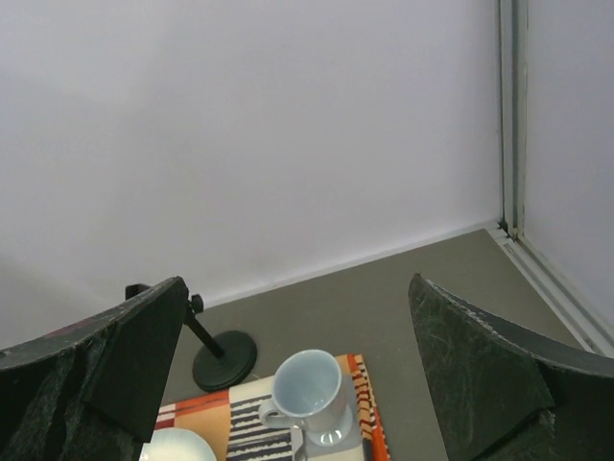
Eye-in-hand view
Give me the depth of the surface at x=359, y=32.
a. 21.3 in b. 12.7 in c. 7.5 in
a
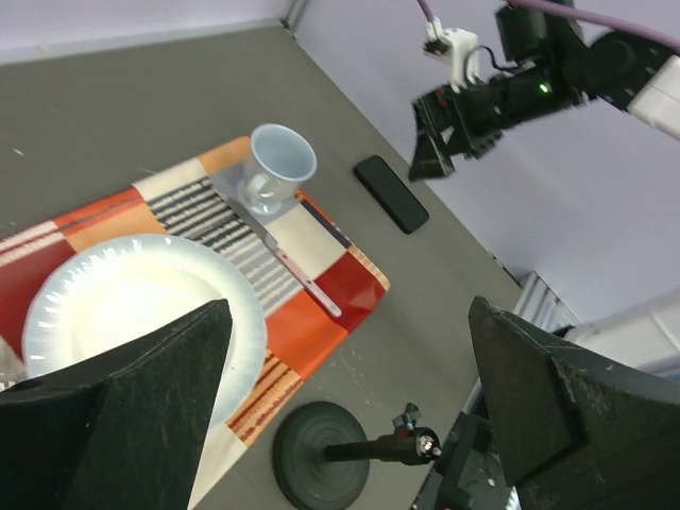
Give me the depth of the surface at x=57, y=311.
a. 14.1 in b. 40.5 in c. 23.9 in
a
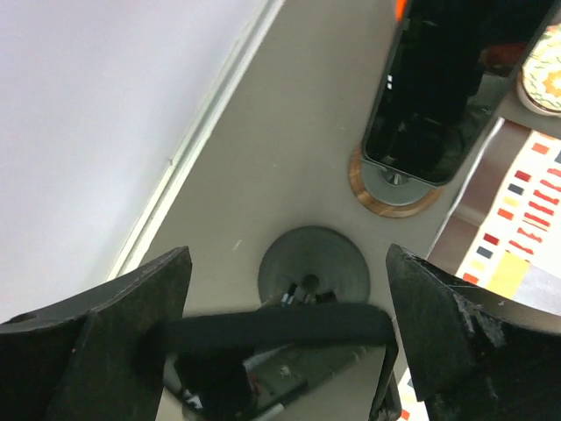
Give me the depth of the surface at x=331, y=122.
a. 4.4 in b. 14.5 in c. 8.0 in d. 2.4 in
b
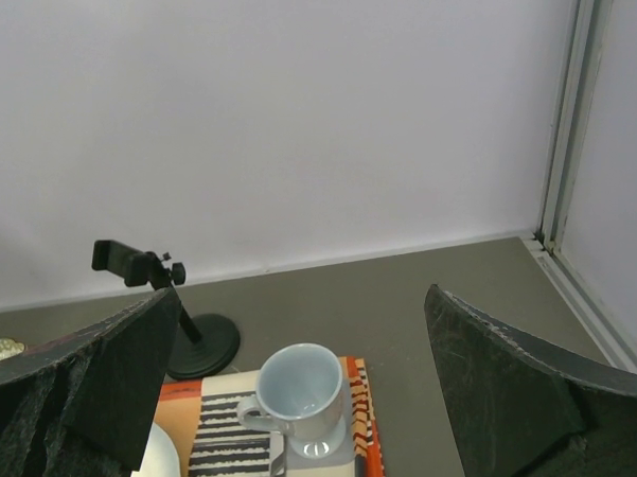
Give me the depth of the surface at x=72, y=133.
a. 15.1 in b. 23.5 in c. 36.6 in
b
